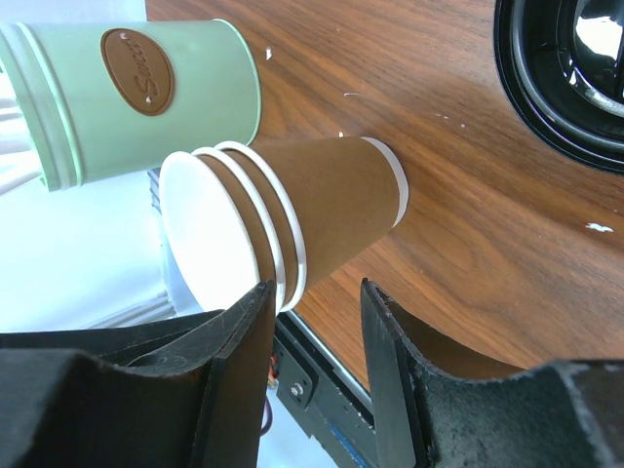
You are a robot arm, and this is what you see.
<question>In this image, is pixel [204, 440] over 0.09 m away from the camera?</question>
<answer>no</answer>
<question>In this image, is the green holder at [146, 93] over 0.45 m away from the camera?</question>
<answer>no</answer>
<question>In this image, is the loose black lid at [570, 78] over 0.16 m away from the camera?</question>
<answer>no</answer>
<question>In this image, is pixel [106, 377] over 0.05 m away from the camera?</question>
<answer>no</answer>
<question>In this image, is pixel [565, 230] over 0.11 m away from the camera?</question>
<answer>yes</answer>
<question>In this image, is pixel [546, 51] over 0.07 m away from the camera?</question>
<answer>yes</answer>
